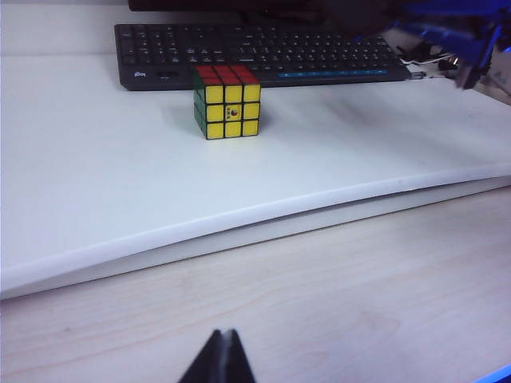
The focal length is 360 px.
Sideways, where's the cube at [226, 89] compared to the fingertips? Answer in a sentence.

The side offset from the fingertips to the cube at [226, 89] works out to 28 mm left.

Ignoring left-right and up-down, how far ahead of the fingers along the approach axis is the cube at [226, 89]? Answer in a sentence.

Along where the gripper points, the separation between its tips and the cube at [226, 89] is 289 mm.

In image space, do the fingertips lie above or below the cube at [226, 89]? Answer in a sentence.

In the photo, the fingertips are below the cube at [226, 89].

